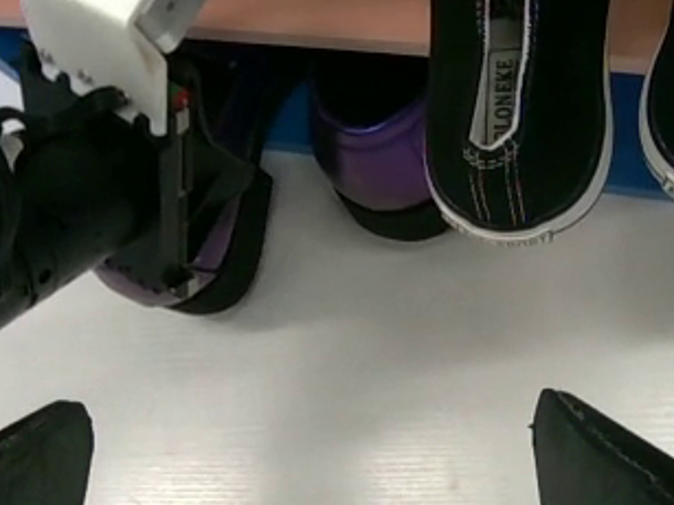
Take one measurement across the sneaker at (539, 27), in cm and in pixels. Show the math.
True size ≈ 5.8 cm
Endpoints: (434, 27), (605, 28)
Size in the image = √((605 - 434)² + (28 - 27)²) = 171 px
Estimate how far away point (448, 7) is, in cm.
28.3
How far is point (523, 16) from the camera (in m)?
0.27
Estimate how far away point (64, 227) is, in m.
0.30
